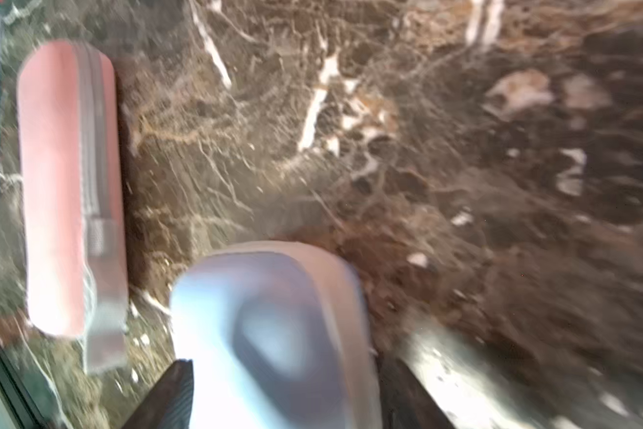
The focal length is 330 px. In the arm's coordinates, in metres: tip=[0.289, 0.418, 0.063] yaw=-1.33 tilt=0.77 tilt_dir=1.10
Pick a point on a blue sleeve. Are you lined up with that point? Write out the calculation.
Blue sleeve: pixel (278, 327)
Going straight down, the gripper lands at: (290, 367)
Gap right in the image: about -0.006 m
Gap up in the image: about 0.010 m
Image right, in the arm's axes = (cos(yaw), sin(yaw)) = (cos(-1.33), sin(-1.33)) = (0.238, -0.971)
Image up, in the arm's axes = (-sin(yaw), cos(yaw)) = (0.971, 0.238)
Move = gap right * image right + gap up * image up = -0.006 * (0.238, -0.971) + 0.010 * (0.971, 0.238) = (0.008, 0.008) m
Target = tip + move = (0.289, 0.418) + (0.008, 0.008) = (0.297, 0.426) m
Distance to move = sqrt(0.008^2 + 0.008^2) = 0.011 m
Lined up (within 0.02 m)? 0.011 < 0.02, so yes
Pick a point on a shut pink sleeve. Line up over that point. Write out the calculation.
Shut pink sleeve: pixel (54, 185)
Going straight down, the gripper lands at: (290, 367)
Gap right in the image: about -0.172 m
Gap up in the image: about 0.049 m
Image right, in the arm's axes = (cos(yaw), sin(yaw)) = (cos(-1.33), sin(-1.33)) = (0.238, -0.971)
Image up, in the arm's axes = (-sin(yaw), cos(yaw)) = (0.971, 0.238)
Move = gap right * image right + gap up * image up = -0.172 * (0.238, -0.971) + 0.049 * (0.971, 0.238) = (0.007, 0.179) m
Target = tip + move = (0.289, 0.418) + (0.007, 0.179) = (0.296, 0.597) m
Distance to move = sqrt(0.007^2 + 0.179^2) = 0.179 m
Lined up already (within 0.02 m)? 0.179 >= 0.02, so no
